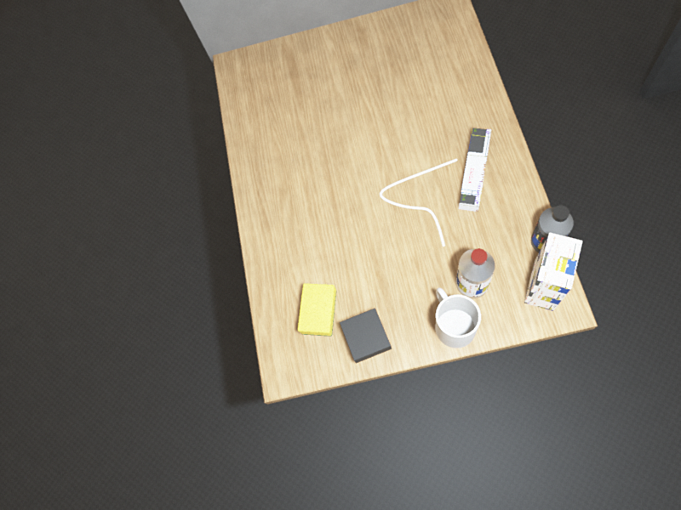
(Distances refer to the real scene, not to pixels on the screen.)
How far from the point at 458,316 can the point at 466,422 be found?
0.63 m

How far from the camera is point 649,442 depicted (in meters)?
1.60

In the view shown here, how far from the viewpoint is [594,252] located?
5.956ft

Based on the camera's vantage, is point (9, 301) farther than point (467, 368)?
Yes

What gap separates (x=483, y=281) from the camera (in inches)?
43.45

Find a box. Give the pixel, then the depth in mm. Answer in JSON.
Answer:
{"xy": [553, 272], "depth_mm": 1042}

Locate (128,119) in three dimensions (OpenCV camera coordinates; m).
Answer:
(-0.857, -0.548, 2.274)

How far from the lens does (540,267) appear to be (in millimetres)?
1050

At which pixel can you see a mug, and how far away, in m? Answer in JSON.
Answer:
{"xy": [456, 320], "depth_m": 1.192}

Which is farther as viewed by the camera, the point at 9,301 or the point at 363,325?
the point at 9,301

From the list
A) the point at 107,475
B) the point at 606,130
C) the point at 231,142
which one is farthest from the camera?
the point at 606,130

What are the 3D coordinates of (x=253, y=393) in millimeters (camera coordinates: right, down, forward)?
(-280, 444, 1809)

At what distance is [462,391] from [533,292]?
0.70m

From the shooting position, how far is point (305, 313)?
1209 millimetres

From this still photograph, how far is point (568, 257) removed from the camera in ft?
3.44

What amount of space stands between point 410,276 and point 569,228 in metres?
0.34

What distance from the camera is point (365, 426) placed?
172.5cm

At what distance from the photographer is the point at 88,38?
2.46 m

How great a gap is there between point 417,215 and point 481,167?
0.586ft
